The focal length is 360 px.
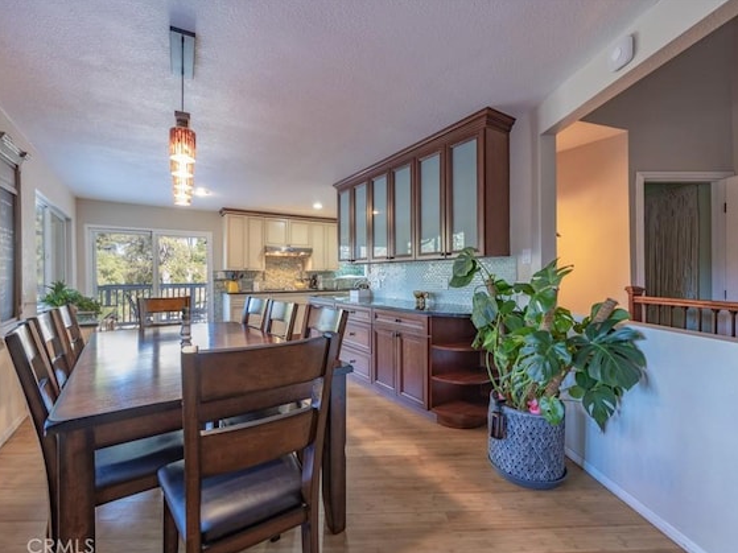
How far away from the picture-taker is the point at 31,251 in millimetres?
3070

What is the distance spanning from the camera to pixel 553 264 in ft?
6.33

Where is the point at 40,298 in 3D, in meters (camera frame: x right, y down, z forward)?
(-3.36, 0.23, 3.62)

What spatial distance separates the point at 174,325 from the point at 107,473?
5.34 feet

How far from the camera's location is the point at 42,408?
44.3 inches

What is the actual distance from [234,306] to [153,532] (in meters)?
4.44

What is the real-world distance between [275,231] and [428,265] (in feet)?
12.0

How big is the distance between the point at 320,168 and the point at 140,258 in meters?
3.72

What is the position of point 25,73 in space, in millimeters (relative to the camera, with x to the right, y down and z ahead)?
(-1955, -1158, 2014)

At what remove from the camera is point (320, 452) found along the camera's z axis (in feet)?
3.69

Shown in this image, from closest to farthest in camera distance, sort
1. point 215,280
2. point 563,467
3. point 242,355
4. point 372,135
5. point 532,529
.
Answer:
point 242,355 → point 532,529 → point 563,467 → point 372,135 → point 215,280

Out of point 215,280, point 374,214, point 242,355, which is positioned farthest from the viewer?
point 215,280

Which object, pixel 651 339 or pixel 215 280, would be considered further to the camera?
pixel 215 280

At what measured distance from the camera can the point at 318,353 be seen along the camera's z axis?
1042 mm

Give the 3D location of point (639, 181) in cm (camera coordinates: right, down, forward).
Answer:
(246, -87, 330)

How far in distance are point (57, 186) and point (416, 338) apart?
14.6 ft

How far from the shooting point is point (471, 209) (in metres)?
2.81

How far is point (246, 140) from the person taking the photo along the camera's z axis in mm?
3068

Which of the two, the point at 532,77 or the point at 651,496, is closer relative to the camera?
the point at 651,496

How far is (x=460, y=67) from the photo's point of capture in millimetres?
2061

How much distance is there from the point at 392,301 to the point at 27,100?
131 inches

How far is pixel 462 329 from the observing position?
2940mm

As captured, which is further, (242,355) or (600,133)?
(600,133)
